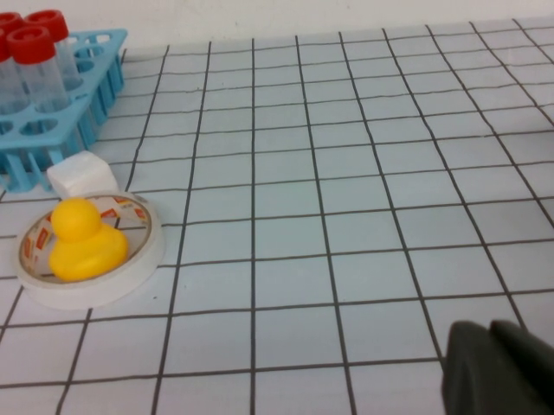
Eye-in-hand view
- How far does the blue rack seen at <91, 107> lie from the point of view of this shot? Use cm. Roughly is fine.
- Somewhere near 39 cm.
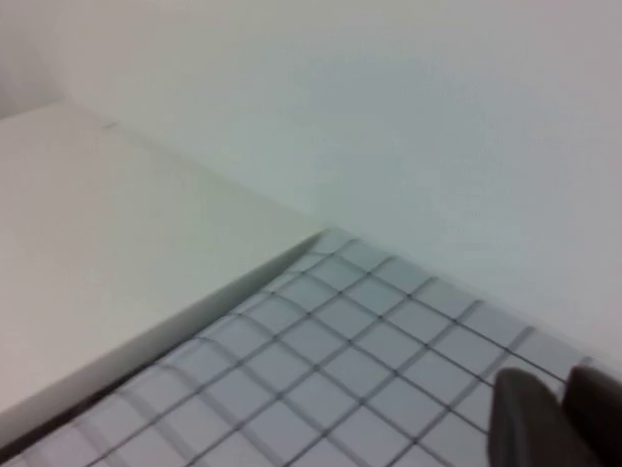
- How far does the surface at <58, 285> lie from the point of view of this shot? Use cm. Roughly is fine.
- Somewhere near 59 cm.
